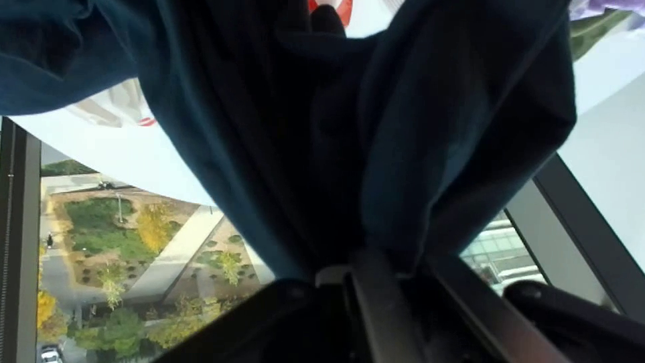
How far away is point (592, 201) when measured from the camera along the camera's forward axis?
160.6cm

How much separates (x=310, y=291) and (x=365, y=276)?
0.58 inches

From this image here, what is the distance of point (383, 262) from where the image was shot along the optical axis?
0.423 ft

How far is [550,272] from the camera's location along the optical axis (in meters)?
1.748

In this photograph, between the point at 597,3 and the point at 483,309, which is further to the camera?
the point at 597,3

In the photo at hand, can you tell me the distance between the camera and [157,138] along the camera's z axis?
0.578 meters

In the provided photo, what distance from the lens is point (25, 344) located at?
100.3 centimetres

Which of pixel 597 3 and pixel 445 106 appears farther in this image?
pixel 597 3

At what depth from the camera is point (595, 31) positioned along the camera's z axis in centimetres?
38.3

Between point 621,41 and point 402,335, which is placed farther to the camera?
point 621,41

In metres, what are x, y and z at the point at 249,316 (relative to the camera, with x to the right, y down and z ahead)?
(-0.016, 0.029, 0.106)

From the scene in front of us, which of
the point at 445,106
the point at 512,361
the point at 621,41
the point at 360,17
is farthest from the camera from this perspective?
the point at 621,41

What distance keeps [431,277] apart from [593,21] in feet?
1.044

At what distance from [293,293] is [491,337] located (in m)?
0.044

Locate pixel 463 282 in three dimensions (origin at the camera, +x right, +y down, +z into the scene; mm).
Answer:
(35, 25, 124)

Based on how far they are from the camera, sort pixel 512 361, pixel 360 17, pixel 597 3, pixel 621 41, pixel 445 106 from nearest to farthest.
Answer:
1. pixel 512 361
2. pixel 445 106
3. pixel 597 3
4. pixel 360 17
5. pixel 621 41

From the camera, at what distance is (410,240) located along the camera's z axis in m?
0.133

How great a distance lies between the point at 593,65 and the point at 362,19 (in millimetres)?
401

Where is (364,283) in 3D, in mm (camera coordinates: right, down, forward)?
(10, 24, 116)

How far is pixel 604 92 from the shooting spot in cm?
80.1

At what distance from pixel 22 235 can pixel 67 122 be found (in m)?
0.739

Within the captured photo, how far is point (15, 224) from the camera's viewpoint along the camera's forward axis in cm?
109.2

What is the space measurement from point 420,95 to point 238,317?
0.232 ft
